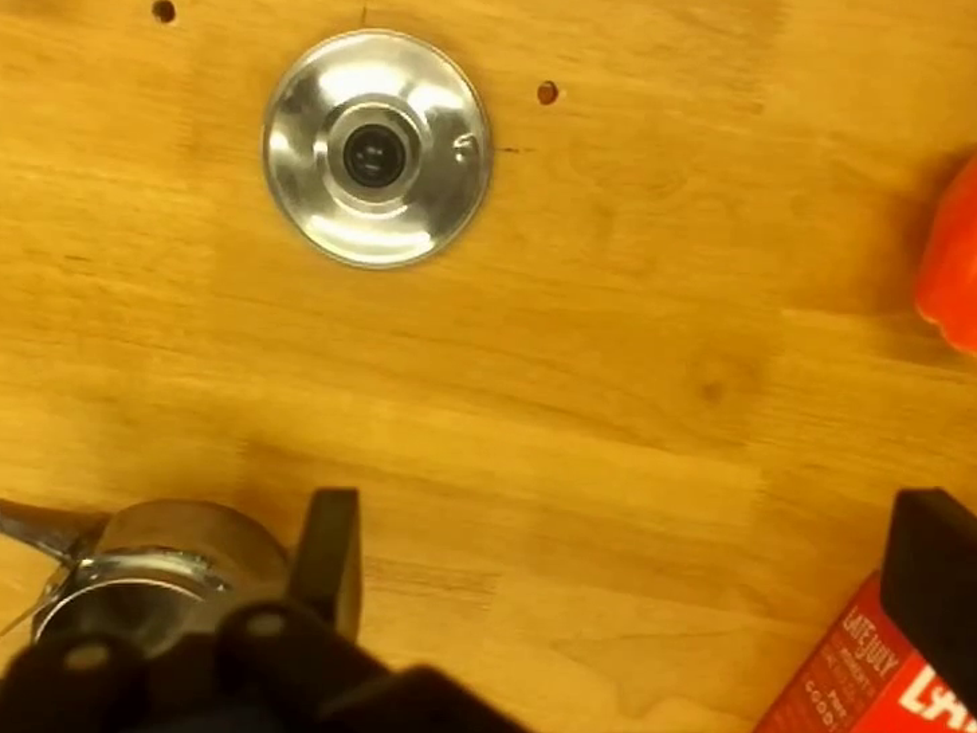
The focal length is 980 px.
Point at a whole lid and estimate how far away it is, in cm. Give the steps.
Pixel: (376, 222)
Opposite edges: (294, 64), (461, 231)
Size in pixels = sqrt((461 - 294)^2 + (231 - 64)^2) = 236 px
Real size ≈ 9.3 cm
Distance = focal length * real size / size in pixels = 980 * 9.3 / 236 = 38.6 cm
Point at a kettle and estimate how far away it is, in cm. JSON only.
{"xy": [203, 547], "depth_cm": 42.4}
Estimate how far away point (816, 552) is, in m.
0.473
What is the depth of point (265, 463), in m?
0.462
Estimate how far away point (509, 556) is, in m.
0.476
